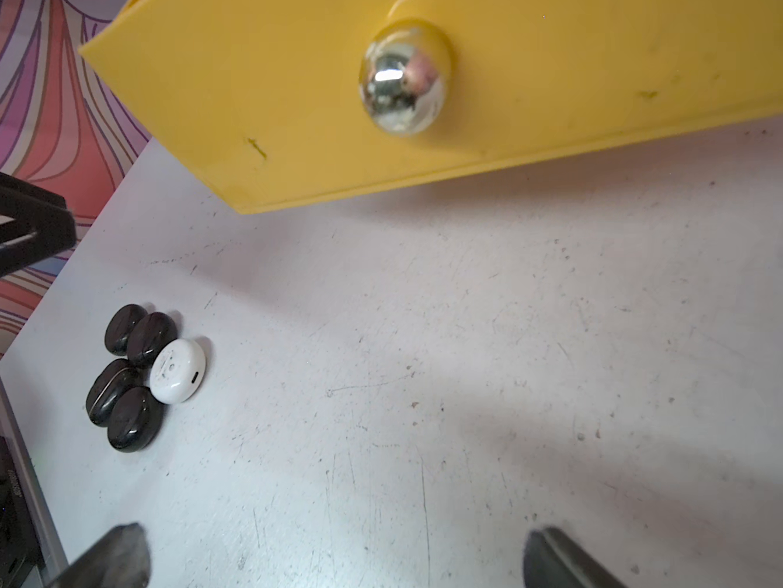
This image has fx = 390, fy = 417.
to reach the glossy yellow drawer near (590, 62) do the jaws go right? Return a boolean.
true
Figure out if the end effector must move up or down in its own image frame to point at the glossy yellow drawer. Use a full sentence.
In the camera picture, the jaws need to travel toward the glossy yellow drawer by going up.
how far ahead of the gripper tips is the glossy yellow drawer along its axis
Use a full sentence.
The axial distance from the jaws to the glossy yellow drawer is 4.2 centimetres.
